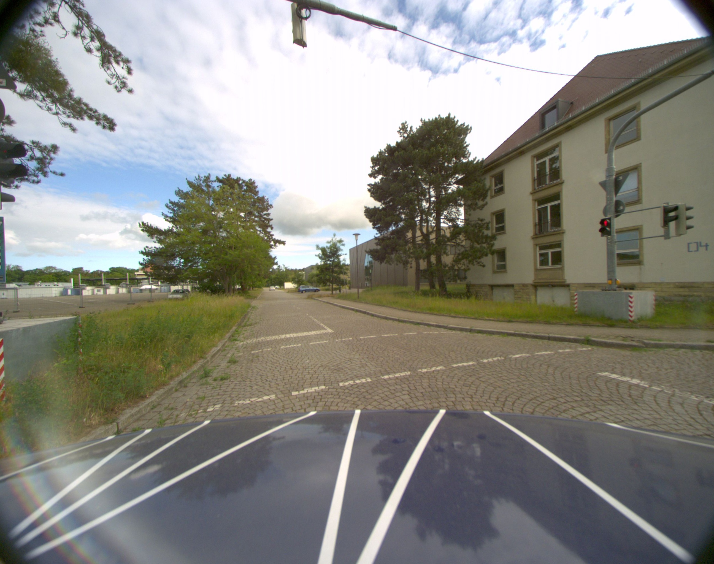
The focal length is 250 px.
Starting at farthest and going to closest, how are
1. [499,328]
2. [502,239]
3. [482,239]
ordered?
[502,239] > [482,239] > [499,328]

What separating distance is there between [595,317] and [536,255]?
1344 centimetres

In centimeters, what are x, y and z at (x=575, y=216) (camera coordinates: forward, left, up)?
(1704, -1473, 467)

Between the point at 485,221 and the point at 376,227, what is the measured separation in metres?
10.5

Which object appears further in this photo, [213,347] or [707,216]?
[707,216]

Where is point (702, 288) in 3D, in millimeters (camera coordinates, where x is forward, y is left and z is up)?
(12150, -16658, -184)

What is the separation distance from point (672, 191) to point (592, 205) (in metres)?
3.42

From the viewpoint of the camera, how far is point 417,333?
8.47 metres

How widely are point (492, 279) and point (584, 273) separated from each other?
7.26 m

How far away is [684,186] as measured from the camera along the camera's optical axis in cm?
1254

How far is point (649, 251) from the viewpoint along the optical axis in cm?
1382

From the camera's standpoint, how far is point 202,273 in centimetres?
2988

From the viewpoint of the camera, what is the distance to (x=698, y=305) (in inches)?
476

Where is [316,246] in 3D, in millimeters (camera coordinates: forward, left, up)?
(31537, 5242, 4787)

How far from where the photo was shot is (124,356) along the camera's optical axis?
180 inches

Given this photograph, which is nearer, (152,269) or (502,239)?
(502,239)

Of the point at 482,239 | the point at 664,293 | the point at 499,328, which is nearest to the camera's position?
the point at 499,328

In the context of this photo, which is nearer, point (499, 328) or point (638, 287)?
point (499, 328)

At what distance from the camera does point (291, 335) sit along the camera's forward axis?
8.39 m

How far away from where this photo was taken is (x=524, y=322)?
8895 millimetres

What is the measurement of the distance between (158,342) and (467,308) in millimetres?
11091

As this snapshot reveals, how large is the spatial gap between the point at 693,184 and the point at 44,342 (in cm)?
2325

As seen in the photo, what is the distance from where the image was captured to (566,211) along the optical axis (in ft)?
57.5
